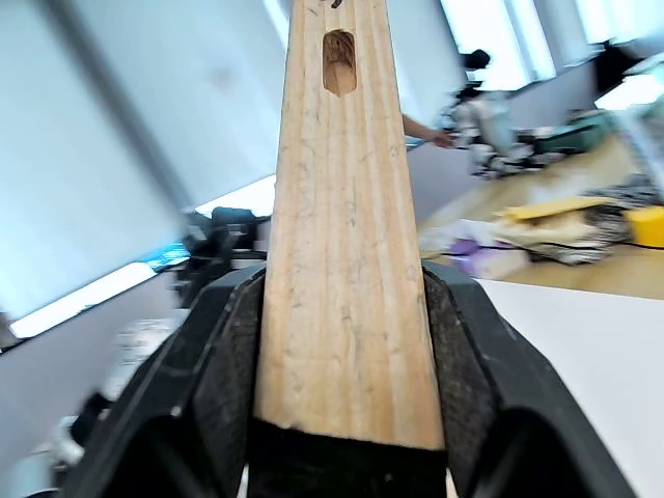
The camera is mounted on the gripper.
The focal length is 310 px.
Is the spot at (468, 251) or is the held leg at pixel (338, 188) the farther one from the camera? spot at (468, 251)
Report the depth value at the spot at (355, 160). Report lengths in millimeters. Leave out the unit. 90
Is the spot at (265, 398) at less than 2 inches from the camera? no
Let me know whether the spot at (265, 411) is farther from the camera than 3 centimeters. yes
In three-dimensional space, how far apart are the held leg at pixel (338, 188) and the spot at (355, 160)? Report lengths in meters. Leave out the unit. 0.010
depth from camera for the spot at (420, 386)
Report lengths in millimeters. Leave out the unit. 67
